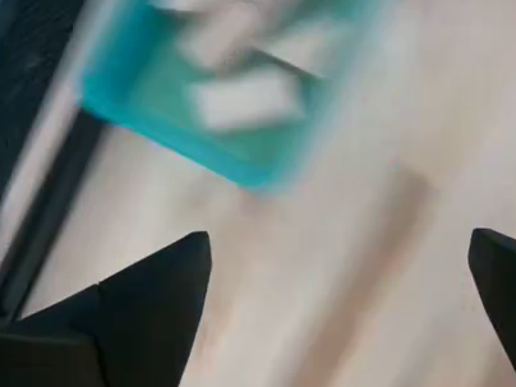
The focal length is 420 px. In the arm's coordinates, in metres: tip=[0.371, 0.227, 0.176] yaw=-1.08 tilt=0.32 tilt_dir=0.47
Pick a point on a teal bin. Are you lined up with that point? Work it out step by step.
Teal bin: pixel (139, 77)
Going straight down, the gripper lands at: (316, 198)
Error right in the picture ≈ -0.109 m
Error up in the picture ≈ 0.079 m
Picture right, in the arm's axes = (cos(yaw), sin(yaw)) = (cos(-1.08), sin(-1.08)) = (0.471, -0.882)
Picture up, in the arm's axes = (-sin(yaw), cos(yaw)) = (0.882, 0.471)
Move = error right × picture right + error up × picture up = -0.109 × (0.471, -0.882) + 0.079 × (0.882, 0.471) = (0.018, 0.133) m
Target = tip + move = (0.371, 0.227) + (0.018, 0.133) = (0.389, 0.360) m
Length of the move = √(0.018² + 0.133²) = 0.134 m
Lined up (within 0.02 m)? 0.134 ≥ 0.02, so no
